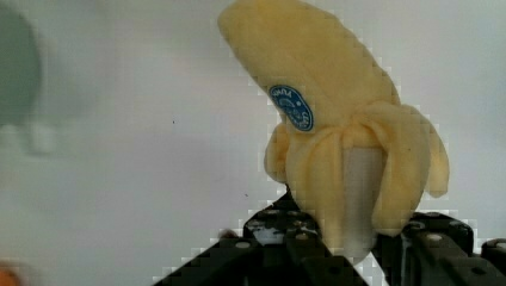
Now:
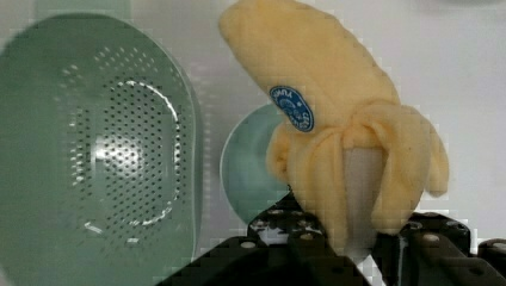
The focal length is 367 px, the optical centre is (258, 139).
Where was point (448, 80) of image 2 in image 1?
out of view
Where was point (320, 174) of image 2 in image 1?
moved
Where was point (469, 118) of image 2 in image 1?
out of view
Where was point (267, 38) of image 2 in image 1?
moved
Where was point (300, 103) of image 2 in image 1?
moved
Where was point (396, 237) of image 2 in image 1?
on the gripper
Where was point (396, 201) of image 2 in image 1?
moved
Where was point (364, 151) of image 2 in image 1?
moved
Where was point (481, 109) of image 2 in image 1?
out of view
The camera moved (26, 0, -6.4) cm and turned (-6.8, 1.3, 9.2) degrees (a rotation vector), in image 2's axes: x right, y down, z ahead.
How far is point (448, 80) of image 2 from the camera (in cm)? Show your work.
Match in image 1: out of view, so can't triangulate
Depth by eye ~ 38.9 cm
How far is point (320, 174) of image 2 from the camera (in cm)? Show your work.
Match in image 1: it moved, so can't triangulate
Depth by eye ~ 13.1 cm
